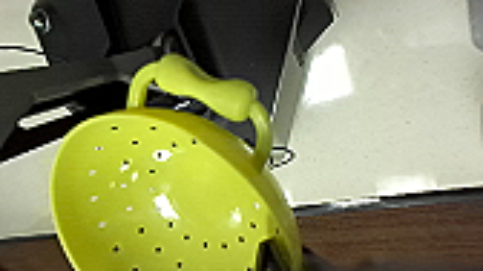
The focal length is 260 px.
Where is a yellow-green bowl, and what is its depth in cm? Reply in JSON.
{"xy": [162, 191], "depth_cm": 15.9}
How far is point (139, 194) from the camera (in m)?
0.16
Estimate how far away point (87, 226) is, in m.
0.15
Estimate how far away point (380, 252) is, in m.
0.85
